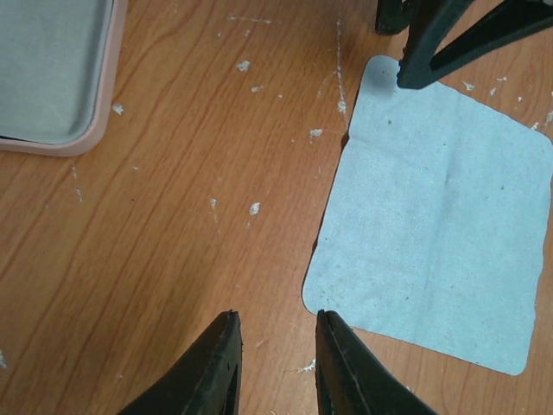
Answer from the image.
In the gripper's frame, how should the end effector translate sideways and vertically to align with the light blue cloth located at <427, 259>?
right by 7.6 cm, down by 2.4 cm
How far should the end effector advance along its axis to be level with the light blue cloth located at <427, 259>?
approximately 7.3 cm
